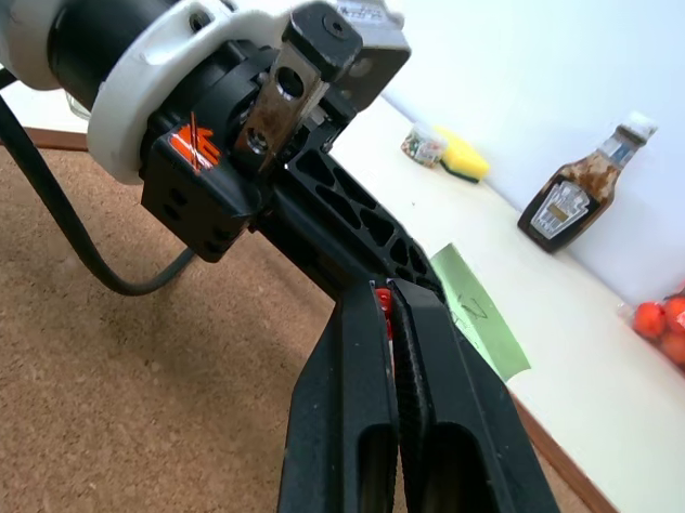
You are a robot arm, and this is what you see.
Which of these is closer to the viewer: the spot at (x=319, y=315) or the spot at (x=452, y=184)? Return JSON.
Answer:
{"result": "spot at (x=319, y=315)"}
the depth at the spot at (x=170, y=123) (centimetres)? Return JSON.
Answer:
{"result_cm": 10.8}
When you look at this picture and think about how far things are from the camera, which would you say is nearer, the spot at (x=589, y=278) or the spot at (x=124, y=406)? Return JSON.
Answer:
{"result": "spot at (x=124, y=406)"}
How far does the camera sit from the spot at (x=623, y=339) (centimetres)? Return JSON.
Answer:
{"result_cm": 48.2}
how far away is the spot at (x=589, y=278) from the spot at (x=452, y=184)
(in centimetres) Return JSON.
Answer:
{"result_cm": 22.9}
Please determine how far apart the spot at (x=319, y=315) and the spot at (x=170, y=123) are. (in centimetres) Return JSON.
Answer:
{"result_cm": 16.0}
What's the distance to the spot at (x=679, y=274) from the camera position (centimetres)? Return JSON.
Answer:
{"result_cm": 55.3}
